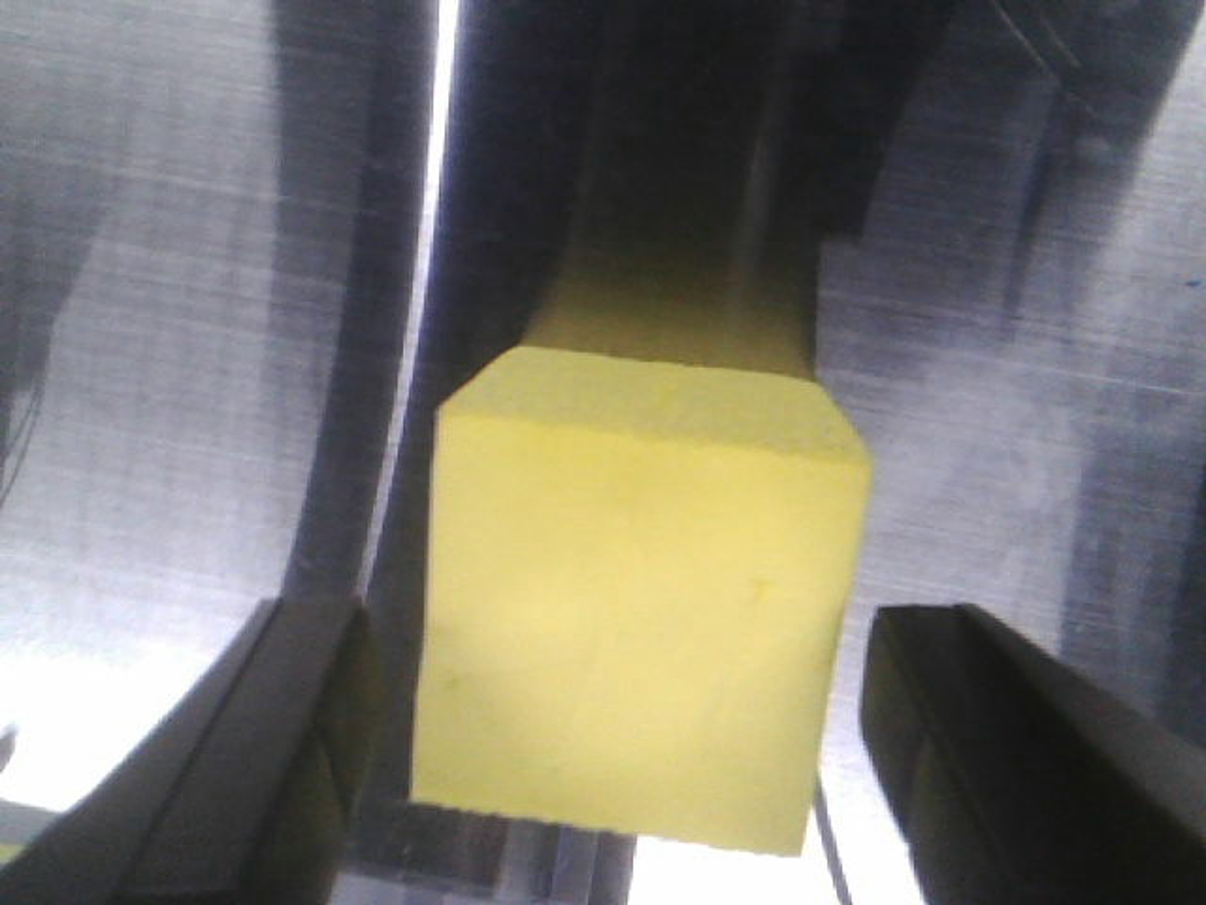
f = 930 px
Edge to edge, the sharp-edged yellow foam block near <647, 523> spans 5.3 cm.
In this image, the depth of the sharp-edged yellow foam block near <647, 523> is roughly 11.5 cm.
